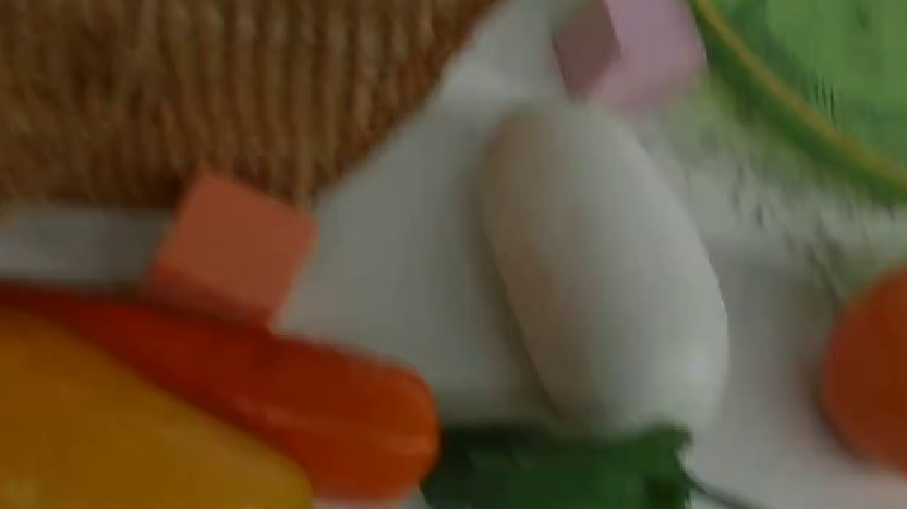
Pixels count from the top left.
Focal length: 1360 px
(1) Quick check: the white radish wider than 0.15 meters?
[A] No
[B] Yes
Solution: A
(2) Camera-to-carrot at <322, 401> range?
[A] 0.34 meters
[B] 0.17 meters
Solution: A
